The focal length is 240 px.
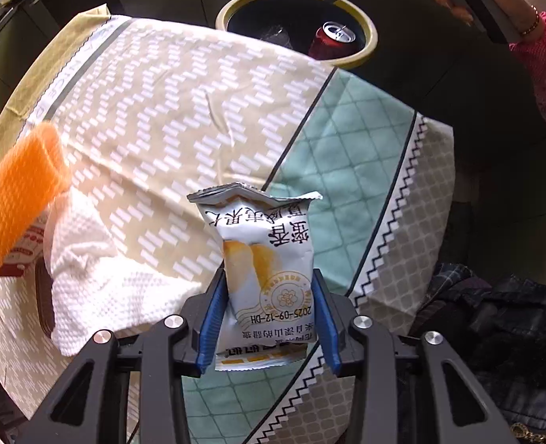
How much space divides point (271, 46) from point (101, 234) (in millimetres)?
215

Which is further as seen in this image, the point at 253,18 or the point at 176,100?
the point at 253,18

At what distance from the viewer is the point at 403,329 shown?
0.492 ft

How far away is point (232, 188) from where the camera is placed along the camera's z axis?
0.326ft

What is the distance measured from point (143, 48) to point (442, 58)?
2.419 ft

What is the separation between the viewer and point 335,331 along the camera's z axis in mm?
73

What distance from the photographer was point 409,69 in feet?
1.826

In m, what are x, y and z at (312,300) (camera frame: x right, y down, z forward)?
(0.016, 0.032, 0.097)

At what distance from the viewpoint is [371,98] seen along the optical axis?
0.178 m

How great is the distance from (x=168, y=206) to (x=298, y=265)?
110mm

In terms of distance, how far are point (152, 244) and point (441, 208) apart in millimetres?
225

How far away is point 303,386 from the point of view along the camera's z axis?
5.70 inches

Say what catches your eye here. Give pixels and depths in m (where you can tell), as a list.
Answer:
- orange foam net (12, 202)
- white paper towel (103, 274): 0.126 m
- patterned tablecloth (174, 115): 0.173 m
- yellow-rimmed blue bin (368, 32): 0.251 m
- white snack packet (257, 242): 0.093 m

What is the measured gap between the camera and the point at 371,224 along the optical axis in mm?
162

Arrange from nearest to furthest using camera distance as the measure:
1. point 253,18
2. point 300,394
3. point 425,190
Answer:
point 300,394 → point 425,190 → point 253,18

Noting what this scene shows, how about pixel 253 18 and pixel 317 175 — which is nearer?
pixel 317 175

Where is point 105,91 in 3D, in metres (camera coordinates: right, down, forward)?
(-0.171, -0.132, 0.179)

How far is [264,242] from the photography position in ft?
0.306
